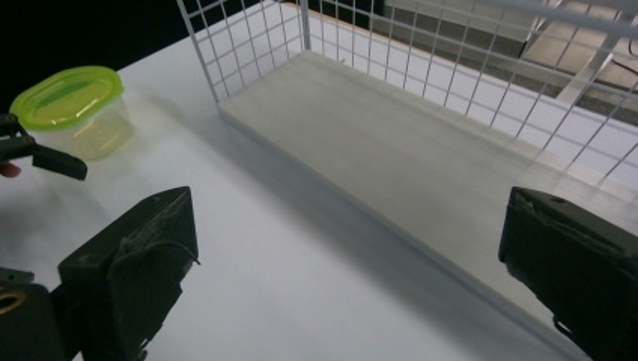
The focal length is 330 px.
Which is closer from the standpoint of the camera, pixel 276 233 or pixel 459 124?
pixel 276 233

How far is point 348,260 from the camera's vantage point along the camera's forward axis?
260mm

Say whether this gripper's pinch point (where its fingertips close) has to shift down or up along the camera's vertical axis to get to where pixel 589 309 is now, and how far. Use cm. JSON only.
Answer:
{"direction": "down", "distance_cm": 2.0}

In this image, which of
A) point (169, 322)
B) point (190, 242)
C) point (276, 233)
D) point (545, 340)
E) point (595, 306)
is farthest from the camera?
point (276, 233)

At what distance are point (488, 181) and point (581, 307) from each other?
9.05 inches

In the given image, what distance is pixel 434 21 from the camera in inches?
66.01

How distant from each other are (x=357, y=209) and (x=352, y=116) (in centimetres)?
10.8

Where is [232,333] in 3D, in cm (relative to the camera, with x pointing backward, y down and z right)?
(-23.3, 11.0, -6.1)

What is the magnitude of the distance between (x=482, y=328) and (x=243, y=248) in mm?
188

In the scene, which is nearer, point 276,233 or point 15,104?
point 276,233

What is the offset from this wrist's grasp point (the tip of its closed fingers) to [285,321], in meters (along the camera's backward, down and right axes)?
(-0.123, 0.095, -0.033)

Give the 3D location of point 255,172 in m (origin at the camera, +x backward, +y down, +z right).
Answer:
(-0.325, -0.008, -0.063)

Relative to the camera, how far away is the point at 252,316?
239 millimetres

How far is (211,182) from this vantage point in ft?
1.054

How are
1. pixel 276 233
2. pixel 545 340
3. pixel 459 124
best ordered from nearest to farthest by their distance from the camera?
pixel 545 340
pixel 276 233
pixel 459 124

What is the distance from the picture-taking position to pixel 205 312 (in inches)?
9.62

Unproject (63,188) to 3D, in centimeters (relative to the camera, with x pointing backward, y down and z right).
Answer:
(-33.0, 0.9, -25.9)

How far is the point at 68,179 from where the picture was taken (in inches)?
13.27

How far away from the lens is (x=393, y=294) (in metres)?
0.241

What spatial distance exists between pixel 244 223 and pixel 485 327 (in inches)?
7.94

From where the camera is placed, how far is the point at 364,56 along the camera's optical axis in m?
0.439

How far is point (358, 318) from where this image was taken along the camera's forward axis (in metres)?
0.233

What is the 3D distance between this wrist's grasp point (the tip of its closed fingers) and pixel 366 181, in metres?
0.179

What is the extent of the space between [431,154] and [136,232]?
277mm

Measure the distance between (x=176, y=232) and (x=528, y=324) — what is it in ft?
0.784

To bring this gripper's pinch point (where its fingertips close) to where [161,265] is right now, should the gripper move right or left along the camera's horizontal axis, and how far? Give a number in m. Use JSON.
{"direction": "left", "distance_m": 0.044}

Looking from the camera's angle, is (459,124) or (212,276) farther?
(459,124)
